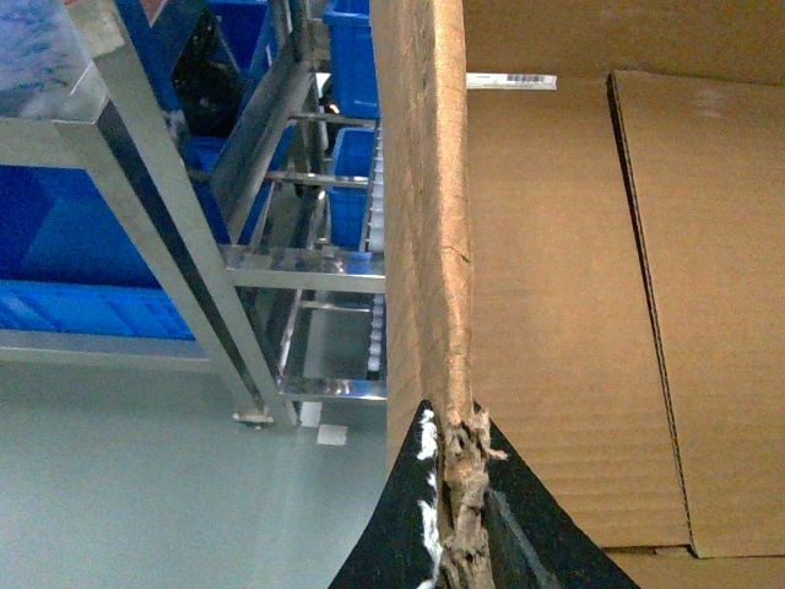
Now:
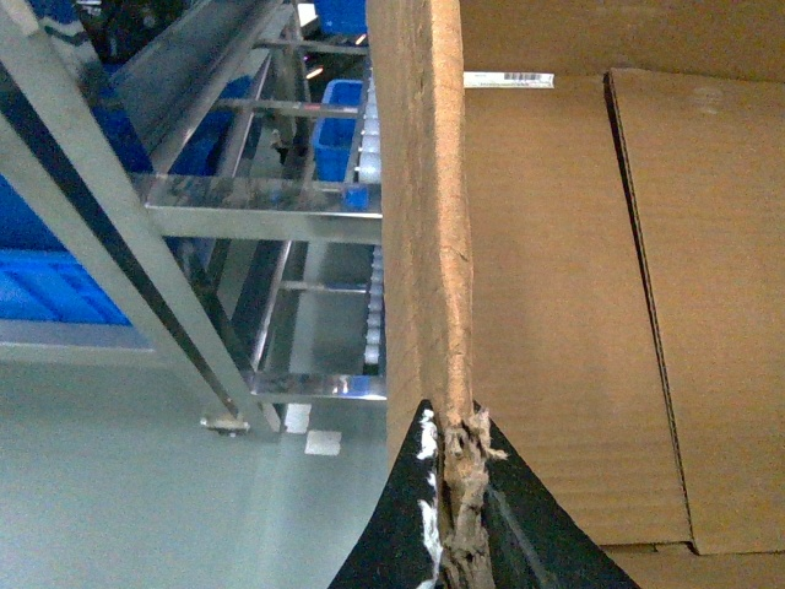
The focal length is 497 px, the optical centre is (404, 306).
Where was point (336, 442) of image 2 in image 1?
[343, 434]
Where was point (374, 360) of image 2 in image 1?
[376, 368]
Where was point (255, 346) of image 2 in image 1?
[281, 355]
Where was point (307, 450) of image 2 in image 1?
[318, 441]
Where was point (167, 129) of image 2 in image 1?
[233, 206]
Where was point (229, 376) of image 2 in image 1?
[263, 379]
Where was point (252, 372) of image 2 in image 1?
[279, 376]
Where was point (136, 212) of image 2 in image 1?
[219, 270]
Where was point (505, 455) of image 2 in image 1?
on the gripper
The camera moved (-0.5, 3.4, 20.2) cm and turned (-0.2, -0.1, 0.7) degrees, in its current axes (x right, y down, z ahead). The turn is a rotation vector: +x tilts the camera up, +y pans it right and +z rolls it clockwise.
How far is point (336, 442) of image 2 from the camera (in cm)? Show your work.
Match in image 1: (343, 434)
Lens distortion: small
Without the rotation = (343, 434) rotated by (0.2, 0.1, -0.7) degrees = (345, 433)
Shift in x = 345 - 336 = 9 px, too small to triangulate
Depth ≈ 96.7 cm
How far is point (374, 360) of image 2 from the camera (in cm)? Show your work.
Match in image 1: (376, 368)
Lens distortion: small
Without the rotation = (376, 368) rotated by (0.2, 0.1, -0.7) degrees = (378, 367)
Shift in y = 367 - 360 = 7 px, too small to triangulate
Depth ≈ 79.4 cm
